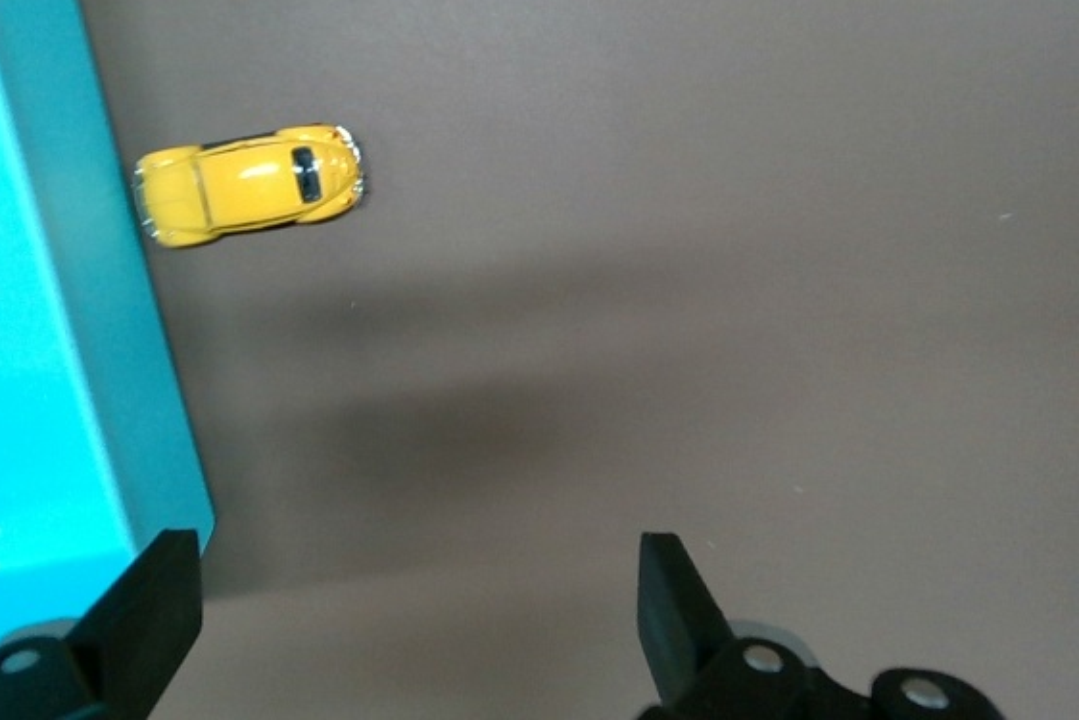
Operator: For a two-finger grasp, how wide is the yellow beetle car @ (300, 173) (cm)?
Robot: roughly 4.3 cm
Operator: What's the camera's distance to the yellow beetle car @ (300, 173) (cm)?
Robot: 34.6 cm, roughly.
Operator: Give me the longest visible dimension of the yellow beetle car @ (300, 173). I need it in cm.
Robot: close to 11.0 cm
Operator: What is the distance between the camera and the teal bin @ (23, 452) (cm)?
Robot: It's 40.2 cm away.
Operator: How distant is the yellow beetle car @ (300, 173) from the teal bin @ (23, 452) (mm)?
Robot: Approximately 225 mm.
